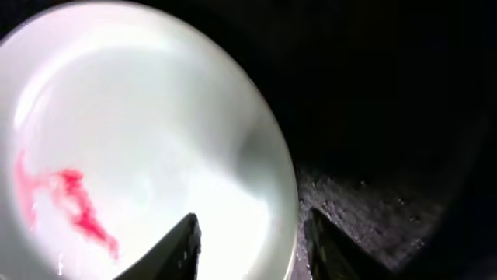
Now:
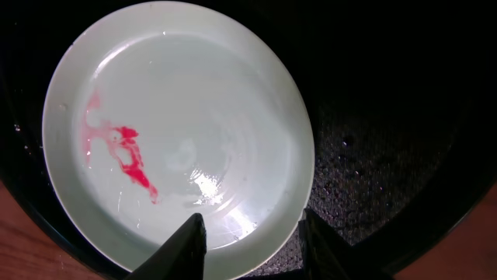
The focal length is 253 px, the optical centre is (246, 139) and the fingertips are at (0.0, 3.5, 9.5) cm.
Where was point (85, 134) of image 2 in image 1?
[23, 187]
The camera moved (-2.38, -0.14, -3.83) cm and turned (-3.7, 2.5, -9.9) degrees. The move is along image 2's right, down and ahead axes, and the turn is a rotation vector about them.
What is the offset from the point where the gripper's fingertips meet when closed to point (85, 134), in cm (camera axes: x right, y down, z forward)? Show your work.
Same point in image 1: (23, 187)
Lens distortion: small
Without the rotation = (23, 187) rotated by (3.7, -2.5, 9.9) degrees = (0, 131)
Parallax in x = 0 - 85 = -85 px
Pixels from centre = 0 - 246 = -246 px
Depth = (focal length * move right - pixels from centre * move ahead) / parallax = (253 * (-2.38) - (-246) * (-3.83)) / (-85) = (-602.14 - 942.18) / (-85) = -1544.32 / (-85) = 18.2 cm
Right of the camera = (x - centre x) * depth / focal length = (85 - 246) * 18.2 / 253 = -11.6 cm
Down from the camera = (y - centre y) * depth / focal length = (134 - 139) * 18.2 / 253 = -0.4 cm
From the fingertips = (right, down, depth) - fingertips = (-11.6, -0.4, 18.2) - (0.0, 3.5, 9.5) = (-11.6, -3.9, 8.7) cm
Would the fingertips close on that exact spot? no
